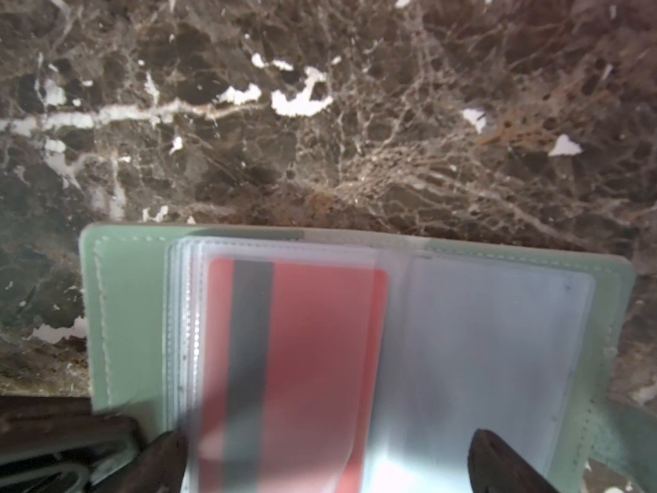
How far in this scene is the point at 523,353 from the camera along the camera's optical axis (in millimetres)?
99

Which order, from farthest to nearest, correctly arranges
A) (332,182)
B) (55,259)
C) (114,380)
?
(55,259)
(332,182)
(114,380)

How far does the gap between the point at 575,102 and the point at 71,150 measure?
179 mm

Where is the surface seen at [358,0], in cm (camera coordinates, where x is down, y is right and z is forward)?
(-7.3, 1.0, 10.6)

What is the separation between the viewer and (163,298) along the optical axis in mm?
82

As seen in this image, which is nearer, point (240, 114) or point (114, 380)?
point (114, 380)

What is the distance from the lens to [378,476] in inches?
4.30

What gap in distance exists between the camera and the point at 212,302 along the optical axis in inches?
3.25

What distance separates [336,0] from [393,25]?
20mm

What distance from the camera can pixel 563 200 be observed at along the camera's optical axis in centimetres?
10.1

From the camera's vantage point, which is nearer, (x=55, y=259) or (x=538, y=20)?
(x=538, y=20)

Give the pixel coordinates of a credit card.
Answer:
(317,366)

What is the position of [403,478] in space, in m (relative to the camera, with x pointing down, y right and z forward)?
(0.078, 0.027, 0.108)

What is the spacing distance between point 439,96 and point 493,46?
2.0 centimetres

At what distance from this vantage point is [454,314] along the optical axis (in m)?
0.101

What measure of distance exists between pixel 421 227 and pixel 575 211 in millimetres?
47

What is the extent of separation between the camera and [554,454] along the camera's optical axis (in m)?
0.102

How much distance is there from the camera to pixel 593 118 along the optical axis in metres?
0.098
